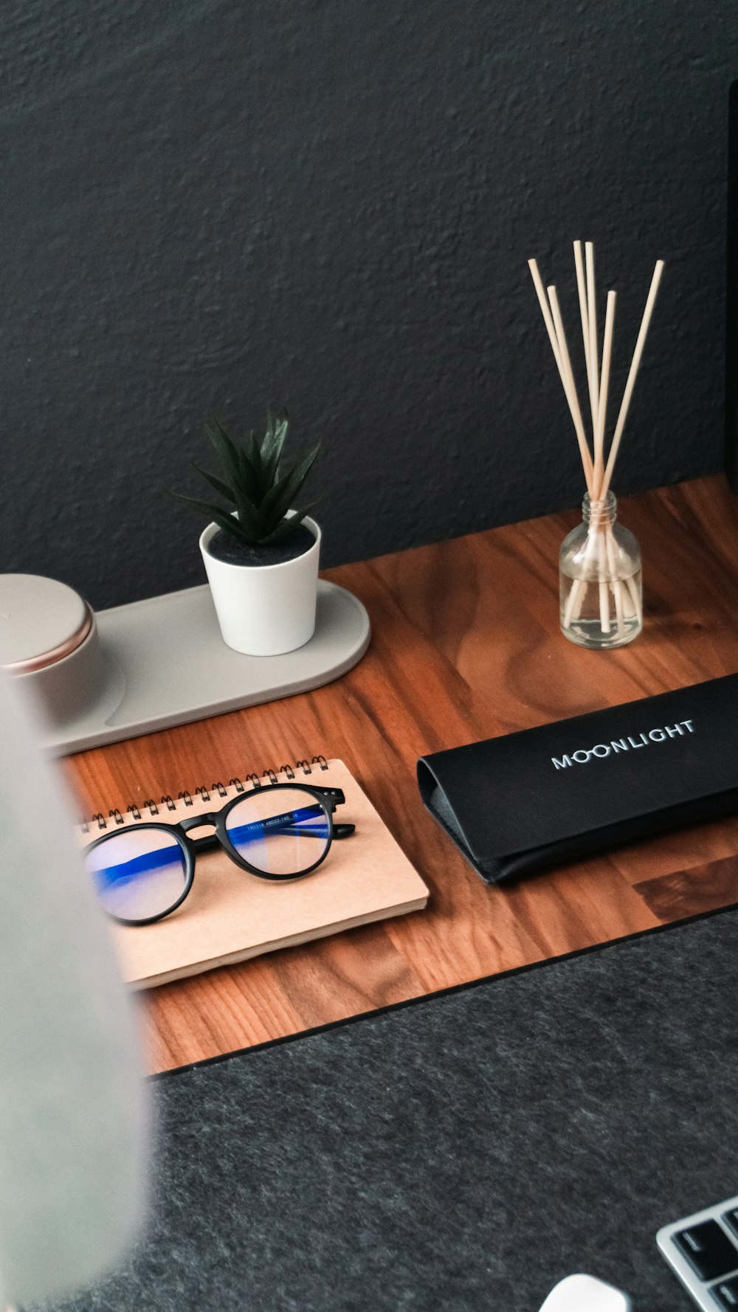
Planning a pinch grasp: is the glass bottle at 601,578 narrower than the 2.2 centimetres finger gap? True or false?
False

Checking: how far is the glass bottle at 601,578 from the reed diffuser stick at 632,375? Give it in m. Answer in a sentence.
Measured point to point, the glass bottle at 601,578 and the reed diffuser stick at 632,375 are 0.118 metres apart.

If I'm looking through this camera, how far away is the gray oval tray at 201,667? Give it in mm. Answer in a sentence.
The estimated depth of the gray oval tray at 201,667 from the camera is 1118 millimetres.

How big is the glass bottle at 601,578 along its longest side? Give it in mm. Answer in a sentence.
The actual length of the glass bottle at 601,578 is close to 91 millimetres.

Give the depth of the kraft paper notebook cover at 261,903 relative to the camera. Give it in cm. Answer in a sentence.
The kraft paper notebook cover at 261,903 lies at roughly 94.3 centimetres from the camera.

